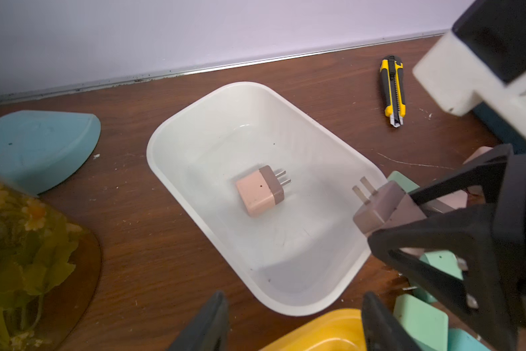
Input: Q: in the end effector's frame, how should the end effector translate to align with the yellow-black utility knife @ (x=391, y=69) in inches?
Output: Right: 7.0 in and up: 2.2 in.
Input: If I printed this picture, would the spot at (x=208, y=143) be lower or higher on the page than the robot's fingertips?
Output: Higher.
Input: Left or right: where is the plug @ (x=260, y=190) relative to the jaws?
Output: Left.
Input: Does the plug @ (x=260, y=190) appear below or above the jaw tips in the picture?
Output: Above.
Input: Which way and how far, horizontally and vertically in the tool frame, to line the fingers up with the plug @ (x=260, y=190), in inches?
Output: Left: 1.4 in and down: 1.9 in.
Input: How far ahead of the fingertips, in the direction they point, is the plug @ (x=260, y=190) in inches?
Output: 6.1 in.
